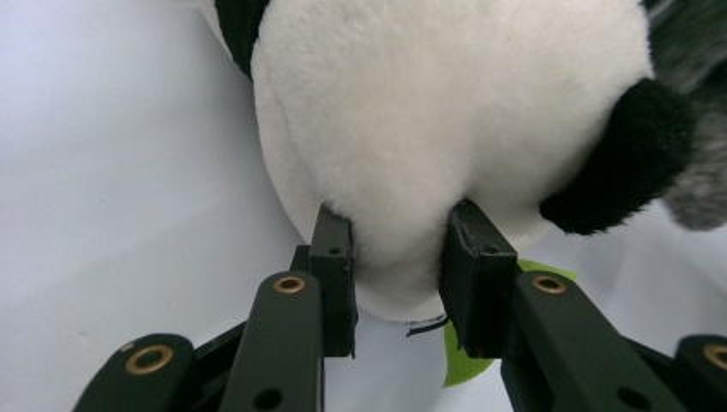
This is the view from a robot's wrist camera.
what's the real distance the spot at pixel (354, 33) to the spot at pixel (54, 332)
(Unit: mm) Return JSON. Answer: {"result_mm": 126}
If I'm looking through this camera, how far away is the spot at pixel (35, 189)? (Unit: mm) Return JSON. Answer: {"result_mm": 131}
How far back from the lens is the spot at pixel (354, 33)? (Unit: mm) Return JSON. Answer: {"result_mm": 78}
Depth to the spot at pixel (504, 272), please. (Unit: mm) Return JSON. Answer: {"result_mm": 75}
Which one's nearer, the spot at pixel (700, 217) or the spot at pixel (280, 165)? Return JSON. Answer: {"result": "spot at pixel (280, 165)"}
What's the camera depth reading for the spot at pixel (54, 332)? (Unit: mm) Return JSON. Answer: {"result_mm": 114}
